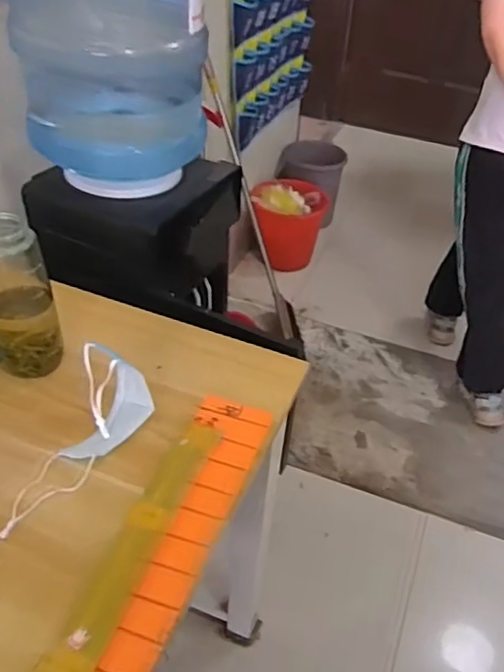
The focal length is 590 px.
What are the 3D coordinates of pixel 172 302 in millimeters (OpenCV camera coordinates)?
(-116, -49, 881)

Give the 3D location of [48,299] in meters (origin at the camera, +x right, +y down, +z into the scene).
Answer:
(-0.233, -0.041, 0.692)

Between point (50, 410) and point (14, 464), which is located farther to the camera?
point (50, 410)

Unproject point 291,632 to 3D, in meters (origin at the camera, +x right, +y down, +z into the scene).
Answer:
(0.084, 0.618, 1.207)

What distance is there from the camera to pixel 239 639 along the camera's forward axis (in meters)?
1.193

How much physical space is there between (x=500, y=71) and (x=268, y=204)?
40.09 inches

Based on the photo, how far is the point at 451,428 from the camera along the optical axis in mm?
1655

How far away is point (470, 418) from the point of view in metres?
1.669

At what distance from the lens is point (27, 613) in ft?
1.686

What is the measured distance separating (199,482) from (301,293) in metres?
1.619

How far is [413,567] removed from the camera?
1.315 m

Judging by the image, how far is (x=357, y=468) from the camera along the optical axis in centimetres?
152.2

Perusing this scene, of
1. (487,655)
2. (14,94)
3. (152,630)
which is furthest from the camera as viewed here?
(487,655)

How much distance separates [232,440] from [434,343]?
1425mm

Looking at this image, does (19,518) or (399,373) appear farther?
(399,373)

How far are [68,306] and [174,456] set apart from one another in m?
0.276

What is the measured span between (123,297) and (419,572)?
956mm

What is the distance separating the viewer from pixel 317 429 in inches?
64.70

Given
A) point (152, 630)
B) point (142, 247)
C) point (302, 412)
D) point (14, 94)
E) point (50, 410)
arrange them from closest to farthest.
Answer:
point (152, 630) → point (50, 410) → point (142, 247) → point (14, 94) → point (302, 412)

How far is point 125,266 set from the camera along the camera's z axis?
85.0 centimetres

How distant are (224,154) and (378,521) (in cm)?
114.2

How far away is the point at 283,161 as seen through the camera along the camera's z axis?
244.5 centimetres

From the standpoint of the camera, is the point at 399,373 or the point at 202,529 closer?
the point at 202,529
